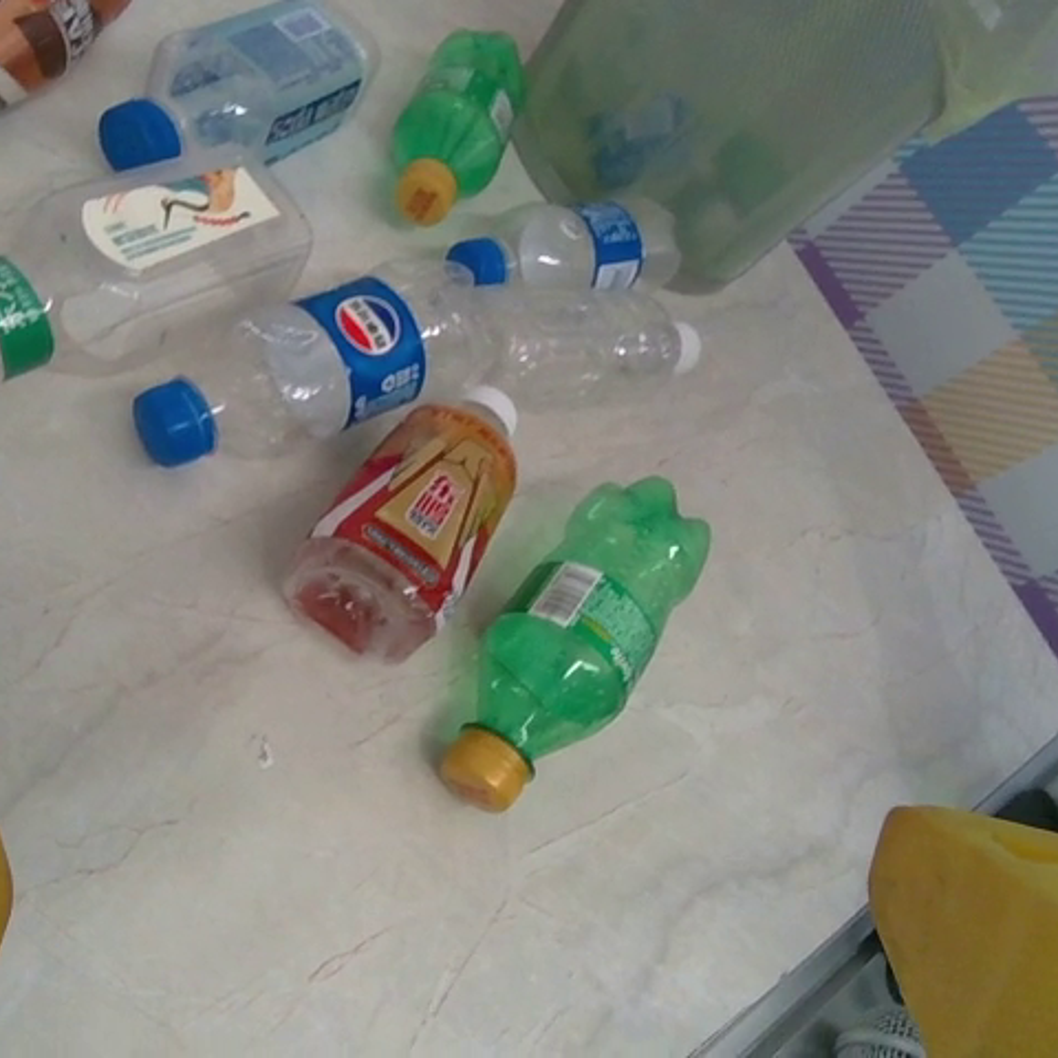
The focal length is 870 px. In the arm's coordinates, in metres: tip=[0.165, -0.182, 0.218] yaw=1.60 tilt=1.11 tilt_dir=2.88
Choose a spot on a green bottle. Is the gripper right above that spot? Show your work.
Green bottle: at (571, 640)
Going straight down, the gripper lands at: (74, 1005)
Error right in the picture ~ 0.143 m
Error up in the picture ~ 0.122 m
Picture right, in the arm's axes = (cos(yaw), sin(yaw)) = (cos(1.60), sin(1.60)) = (-0.029, 1.000)
Picture up, in the arm's axes = (-sin(yaw), cos(yaw)) = (-1.000, -0.029)
Move = error right * picture right + error up * picture up = 0.143 * (-0.029, 1.000) + 0.122 * (-1.000, -0.029) = (-0.126, 0.139) m
Goal = tip + move = (0.165, -0.182) + (-0.126, 0.139) = (0.039, -0.043) m
Length of the move = sqrt((-0.126)**2 + 0.139**2) = 0.188 m
Lined up (within 0.02 m)? 0.188 >= 0.02, so no
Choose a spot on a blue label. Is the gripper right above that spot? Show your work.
Blue label: at (362, 314)
Going straight down, the gripper lands at: (74, 1005)
Error right in the picture ~ 0.047 m
Error up in the picture ~ 0.239 m
Picture right, in the arm's axes = (cos(yaw), sin(yaw)) = (cos(1.60), sin(1.60)) = (-0.029, 1.000)
Picture up, in the arm's axes = (-sin(yaw), cos(yaw)) = (-1.000, -0.029)
Move = error right * picture right + error up * picture up = 0.047 * (-0.029, 1.000) + 0.239 * (-1.000, -0.029) = (-0.240, 0.040) m
Goal = tip + move = (0.165, -0.182) + (-0.240, 0.040) = (-0.075, -0.142) m
Length of the move = sqrt((-0.240)**2 + 0.040**2) = 0.243 m
Lined up (within 0.02 m)? 0.243 >= 0.02, so no
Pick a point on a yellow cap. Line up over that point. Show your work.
Yellow cap: at (483, 770)
Going straight down, the gripper lands at: (74, 1005)
Error right in the picture ~ 0.119 m
Error up in the picture ~ 0.077 m
Picture right, in the arm's axes = (cos(yaw), sin(yaw)) = (cos(1.60), sin(1.60)) = (-0.029, 1.000)
Picture up, in the arm's axes = (-sin(yaw), cos(yaw)) = (-1.000, -0.029)
Move = error right * picture right + error up * picture up = 0.119 * (-0.029, 1.000) + 0.077 * (-1.000, -0.029) = (-0.080, 0.117) m
Goal = tip + move = (0.165, -0.182) + (-0.080, 0.117) = (0.085, -0.065) m
Length of the move = sqrt((-0.080)**2 + 0.117**2) = 0.142 m
Lined up to begin with (within 0.02 m)? 0.142 >= 0.02, so no
